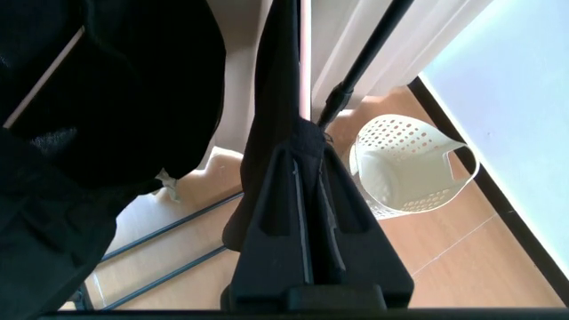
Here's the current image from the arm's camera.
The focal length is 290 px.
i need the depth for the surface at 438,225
1330 millimeters
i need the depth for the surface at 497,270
1285 millimeters
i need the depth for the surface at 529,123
1164 millimeters
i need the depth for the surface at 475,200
1404 millimeters
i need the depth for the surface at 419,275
1231 millimeters
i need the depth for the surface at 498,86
1232 millimeters
